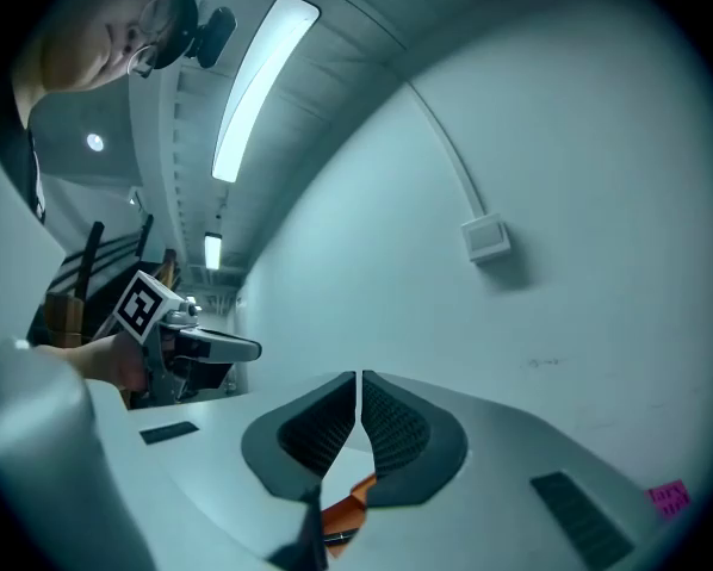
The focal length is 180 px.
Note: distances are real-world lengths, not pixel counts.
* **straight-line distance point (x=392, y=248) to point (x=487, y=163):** 0.356 metres.
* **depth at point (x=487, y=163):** 0.340 metres.
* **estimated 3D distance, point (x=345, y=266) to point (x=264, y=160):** 1.384 metres.
